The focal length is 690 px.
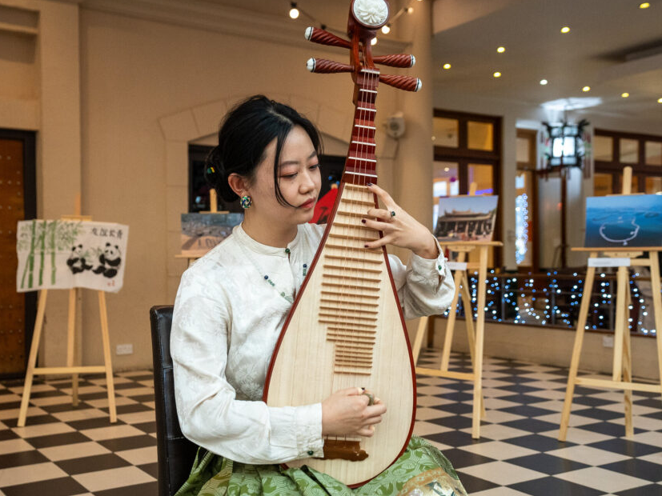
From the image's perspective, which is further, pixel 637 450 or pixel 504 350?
pixel 504 350

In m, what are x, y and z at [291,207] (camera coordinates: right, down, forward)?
(-0.08, -0.08, 1.35)

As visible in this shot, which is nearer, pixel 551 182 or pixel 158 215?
pixel 158 215

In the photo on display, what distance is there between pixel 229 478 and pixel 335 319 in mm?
364

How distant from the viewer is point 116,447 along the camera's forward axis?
370cm

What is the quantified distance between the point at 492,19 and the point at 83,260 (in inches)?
186

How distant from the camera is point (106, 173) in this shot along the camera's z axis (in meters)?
6.04

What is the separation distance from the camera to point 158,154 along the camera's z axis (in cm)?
632

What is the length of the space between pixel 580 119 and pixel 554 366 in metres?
6.00

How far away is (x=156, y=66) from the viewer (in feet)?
20.7

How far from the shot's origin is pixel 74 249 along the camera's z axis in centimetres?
439

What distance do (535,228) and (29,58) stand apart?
26.4 feet

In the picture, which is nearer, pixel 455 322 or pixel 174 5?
pixel 174 5

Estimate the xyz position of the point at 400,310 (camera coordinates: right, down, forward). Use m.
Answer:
(0.13, 0.12, 1.29)

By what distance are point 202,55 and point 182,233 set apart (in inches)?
89.5

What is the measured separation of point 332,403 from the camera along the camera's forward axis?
120cm

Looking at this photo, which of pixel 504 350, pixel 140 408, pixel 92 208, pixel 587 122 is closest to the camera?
pixel 140 408

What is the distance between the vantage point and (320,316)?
4.09ft

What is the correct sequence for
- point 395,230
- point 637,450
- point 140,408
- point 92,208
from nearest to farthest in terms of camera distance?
1. point 395,230
2. point 637,450
3. point 140,408
4. point 92,208

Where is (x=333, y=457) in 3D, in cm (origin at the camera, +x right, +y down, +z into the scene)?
(0, 38, 124)

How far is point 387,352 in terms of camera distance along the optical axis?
128 cm

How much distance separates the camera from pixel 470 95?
401 inches

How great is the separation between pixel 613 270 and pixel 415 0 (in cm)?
385
